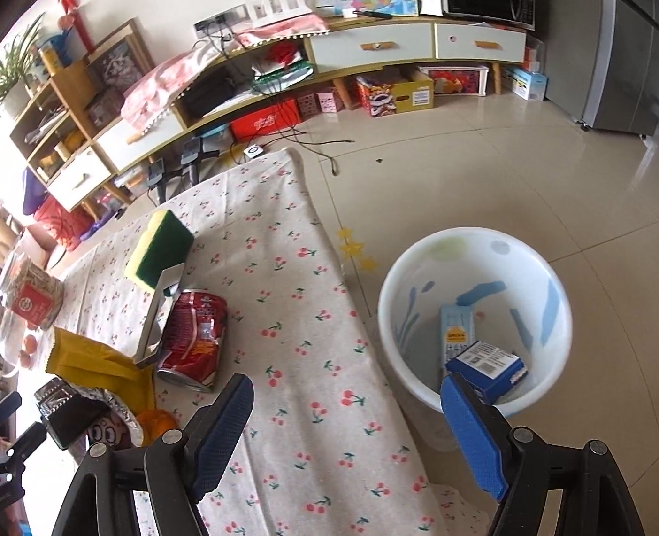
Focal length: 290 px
Which one is closer to the lens, the white bin at pixel x=475, y=262 or pixel x=278, y=159, in this image?
a: the white bin at pixel x=475, y=262
b: pixel x=278, y=159
a
Please give distance of the white bin at pixel x=475, y=262 from pixel x=399, y=174.
a: 34.1 centimetres
b: 164.2 centimetres
c: 97.3 centimetres
d: 57.6 centimetres
d
Depth estimate for pixel x=458, y=285, please.
a: 11.0 centimetres
b: 19.5 centimetres
c: 61.6 centimetres
d: 34.7 centimetres
d
How much distance lies between pixel x=460, y=435 and pixel x=467, y=150, point to point?
a: 162.1 centimetres
b: 96.7 centimetres
b
Which is farther away in this picture, pixel x=511, y=198 or pixel x=467, y=150?
a: pixel x=467, y=150
b: pixel x=511, y=198
a
Which of pixel x=460, y=435 and pixel x=588, y=207 is the camera farther from?
a: pixel x=588, y=207
b: pixel x=460, y=435
a
Distance of pixel x=399, y=174 from camera < 100 centimetres?
a: Yes
b: No
a
